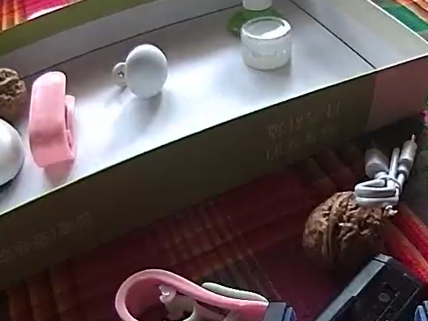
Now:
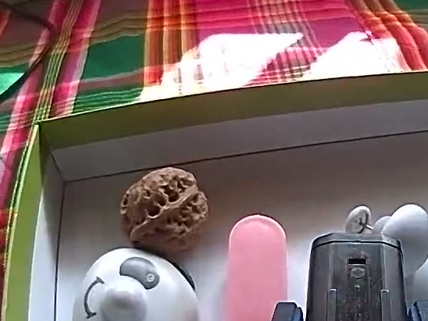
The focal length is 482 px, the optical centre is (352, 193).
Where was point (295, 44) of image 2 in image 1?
hidden
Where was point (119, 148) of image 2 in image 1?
out of view
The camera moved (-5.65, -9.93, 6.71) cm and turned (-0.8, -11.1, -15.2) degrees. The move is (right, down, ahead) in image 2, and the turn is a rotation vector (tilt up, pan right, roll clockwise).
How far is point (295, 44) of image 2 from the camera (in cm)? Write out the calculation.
Same point in image 1: hidden, so can't triangulate
Depth: about 25.1 cm
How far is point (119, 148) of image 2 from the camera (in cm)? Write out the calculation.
Same point in image 1: out of view, so can't triangulate
Depth: about 17.1 cm
